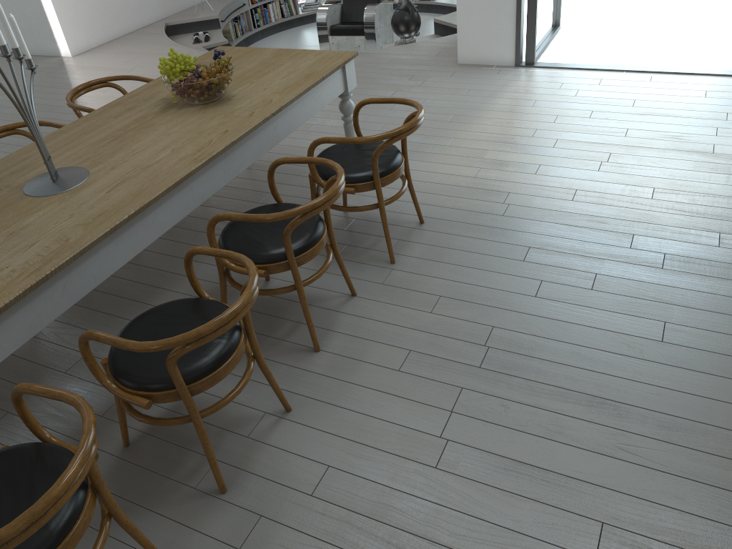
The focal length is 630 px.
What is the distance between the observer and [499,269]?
3.15 meters

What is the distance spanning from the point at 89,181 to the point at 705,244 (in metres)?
2.88

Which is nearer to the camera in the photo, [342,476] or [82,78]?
[342,476]

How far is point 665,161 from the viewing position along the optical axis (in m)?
3.87

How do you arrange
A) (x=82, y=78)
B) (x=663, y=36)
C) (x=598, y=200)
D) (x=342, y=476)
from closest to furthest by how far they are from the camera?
1. (x=342, y=476)
2. (x=598, y=200)
3. (x=663, y=36)
4. (x=82, y=78)

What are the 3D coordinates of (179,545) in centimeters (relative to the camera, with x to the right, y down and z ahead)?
(-61, 96, 209)

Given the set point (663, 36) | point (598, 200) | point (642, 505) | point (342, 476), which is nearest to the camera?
point (642, 505)

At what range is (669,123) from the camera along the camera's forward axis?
429cm

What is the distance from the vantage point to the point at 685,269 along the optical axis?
299cm

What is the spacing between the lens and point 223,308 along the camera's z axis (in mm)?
2319

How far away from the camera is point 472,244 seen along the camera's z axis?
3.35 metres

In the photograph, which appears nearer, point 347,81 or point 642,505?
point 642,505

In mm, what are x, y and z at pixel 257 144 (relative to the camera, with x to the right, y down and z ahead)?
(-519, -531, 3036)

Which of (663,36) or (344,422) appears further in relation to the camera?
(663,36)

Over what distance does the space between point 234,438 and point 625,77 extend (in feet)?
13.9

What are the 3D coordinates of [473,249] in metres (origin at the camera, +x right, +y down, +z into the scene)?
(0.56, -0.03, 3.31)

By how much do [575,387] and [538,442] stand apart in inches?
12.4

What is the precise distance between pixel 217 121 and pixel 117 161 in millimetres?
516

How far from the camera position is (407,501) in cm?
214

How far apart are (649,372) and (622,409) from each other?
0.23m

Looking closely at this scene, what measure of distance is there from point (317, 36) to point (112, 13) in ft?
9.76

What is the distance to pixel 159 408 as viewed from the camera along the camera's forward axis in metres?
2.61

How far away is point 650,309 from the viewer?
2.79m
